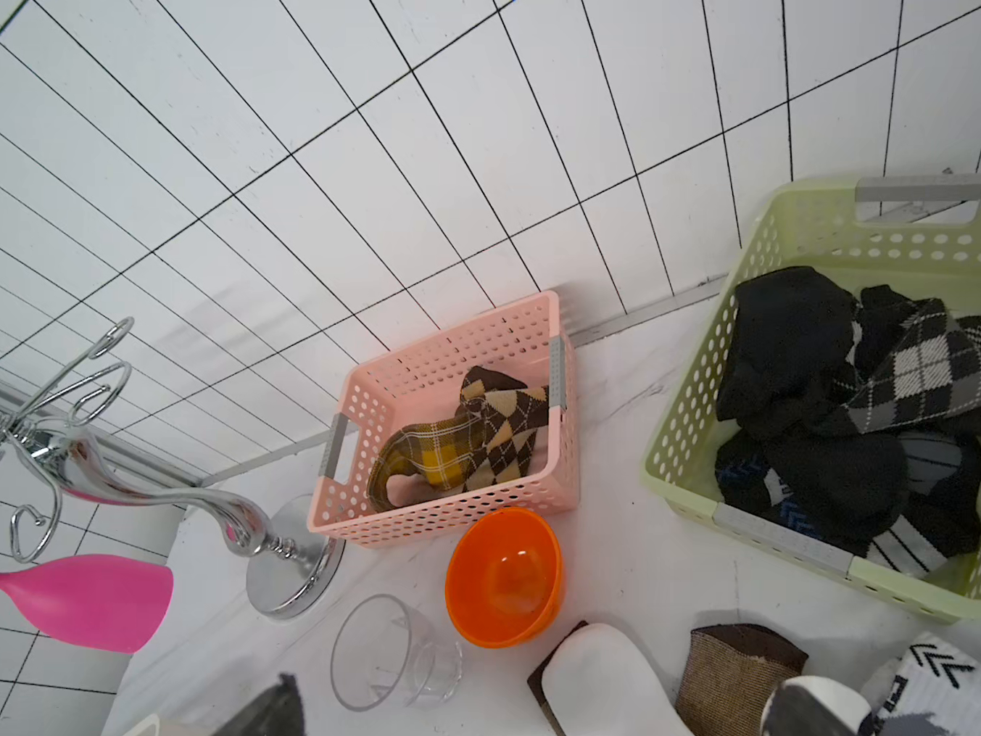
### Which half of the frame is the better place to drop a tool that must not touch the part of the green basket at (693, 422), left or right?
Left.

### Poking the green basket at (693, 422) so it moves toward the image's vertical centre line: left or right side?
Right.

